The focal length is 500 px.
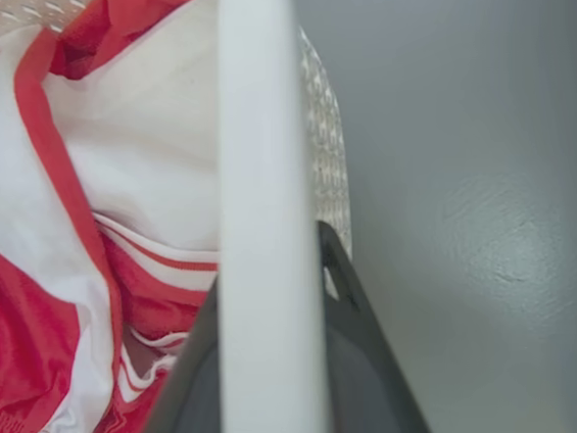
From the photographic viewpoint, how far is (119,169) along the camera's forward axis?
16.2cm

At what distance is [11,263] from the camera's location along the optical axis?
0.555ft

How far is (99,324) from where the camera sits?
166mm

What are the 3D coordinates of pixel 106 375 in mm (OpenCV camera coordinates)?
(-62, 54, 169)

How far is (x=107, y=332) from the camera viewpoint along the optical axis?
0.167 metres

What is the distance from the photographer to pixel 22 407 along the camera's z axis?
0.577ft

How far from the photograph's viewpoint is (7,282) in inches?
6.85

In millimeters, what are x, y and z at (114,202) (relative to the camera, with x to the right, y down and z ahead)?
(-58, -5, 165)

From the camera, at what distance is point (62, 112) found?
0.547 feet

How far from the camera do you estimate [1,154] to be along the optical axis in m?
0.155

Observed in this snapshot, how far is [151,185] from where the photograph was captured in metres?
0.163
